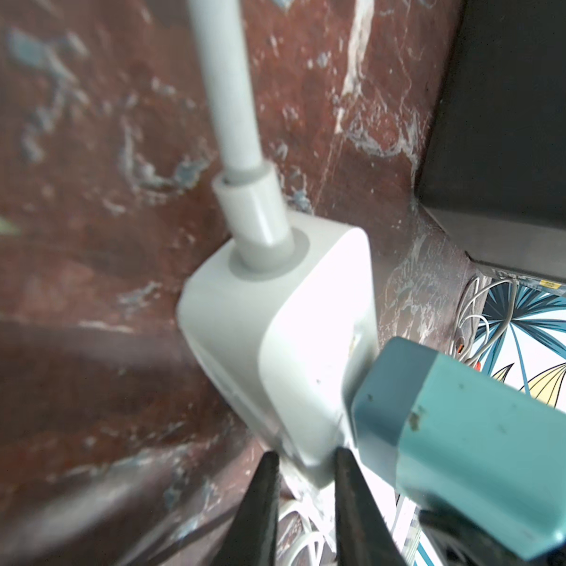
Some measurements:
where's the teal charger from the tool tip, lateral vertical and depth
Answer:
About 1.4 in to the right, 1.1 in up and 0.6 in back.
